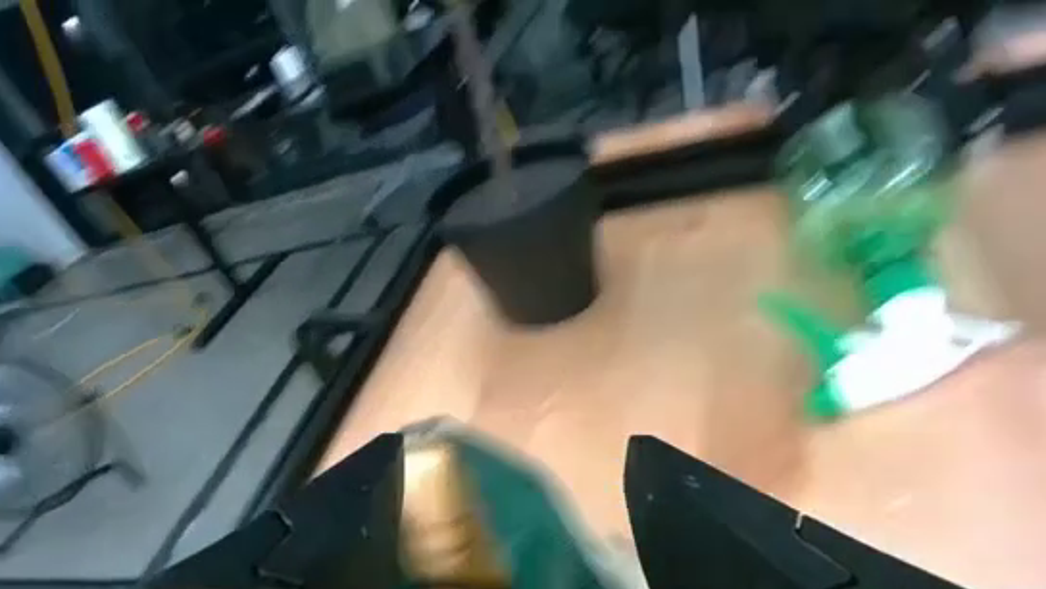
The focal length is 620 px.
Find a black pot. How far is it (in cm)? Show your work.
Pixel: (520, 231)
Edge pixels: (467, 260), (599, 211)
Size in pixels = √((599 − 467)² + (260 − 211)²) = 141 px
Real size ≈ 9.3 cm
Depth = focal length × real size / size in pixels = 620 × 9.3 / 141 = 40.9 cm
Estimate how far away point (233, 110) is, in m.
2.080
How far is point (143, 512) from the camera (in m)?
1.893
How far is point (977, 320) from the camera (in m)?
0.312
